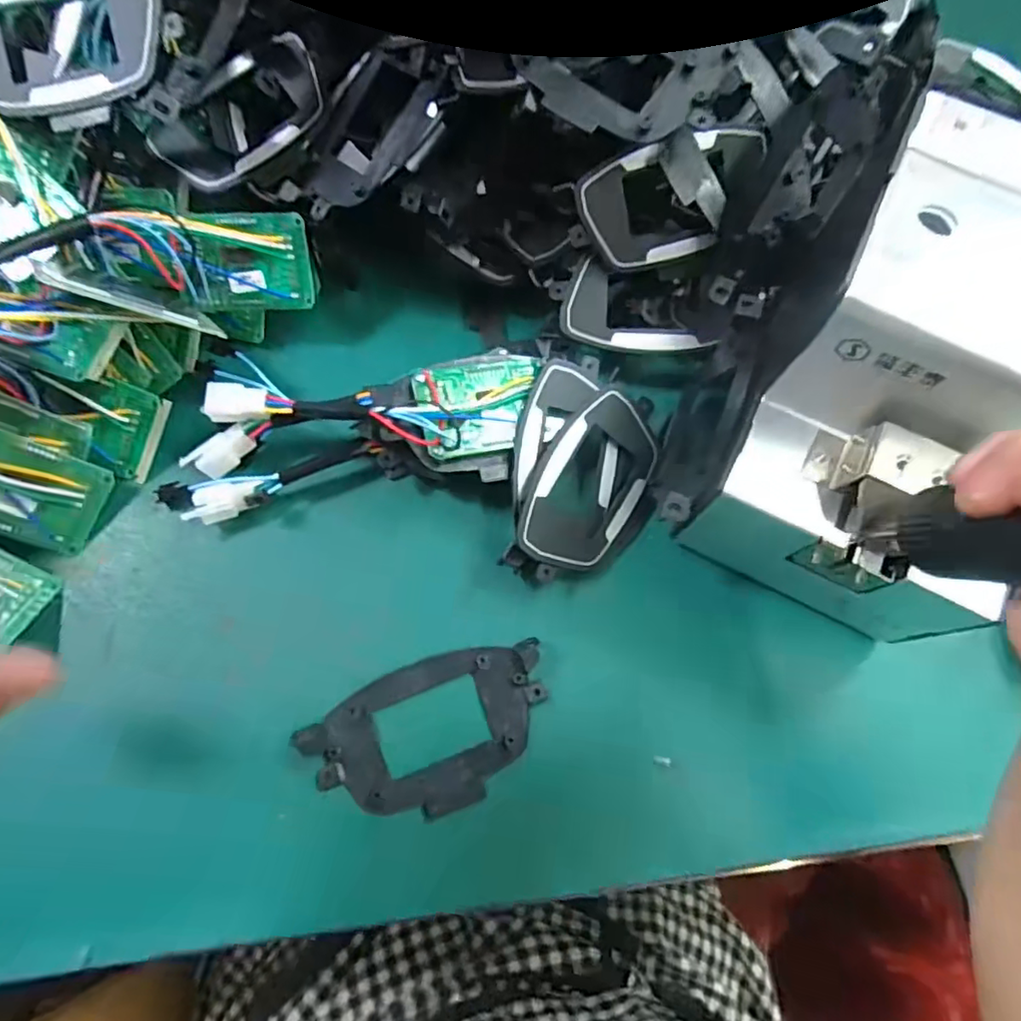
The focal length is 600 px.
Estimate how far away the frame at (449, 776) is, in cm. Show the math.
Opposite edges: (291, 746), (539, 647)
Actual span ≈ 13.1 cm
Span in pixels = √((539 - 291)² + (746 - 647)²) = 267 px
Distance from the camera = focal length · actual span / span in pixels = 600 · 13.1 / 267 = 29.4 cm
